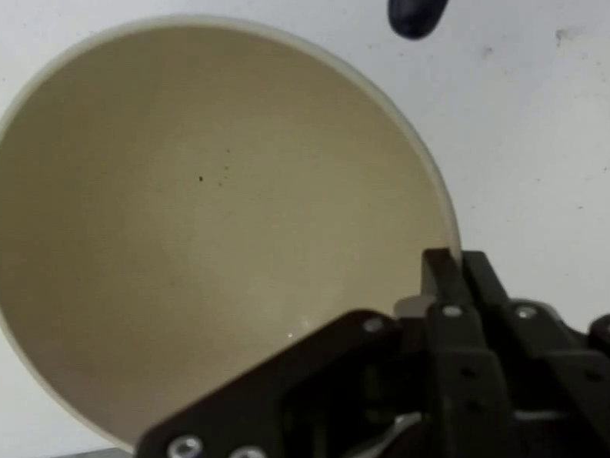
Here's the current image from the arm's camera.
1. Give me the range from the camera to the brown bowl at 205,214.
It's roughly 217 millimetres from the lens.
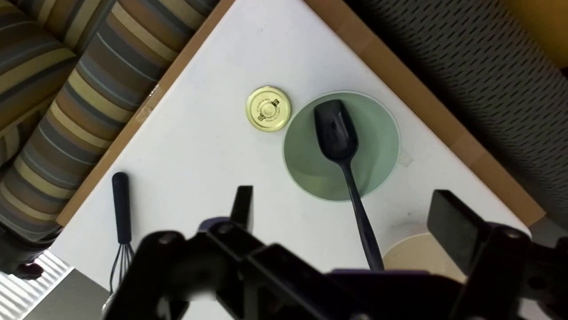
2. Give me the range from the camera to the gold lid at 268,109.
It's roughly 477 millimetres from the lens.
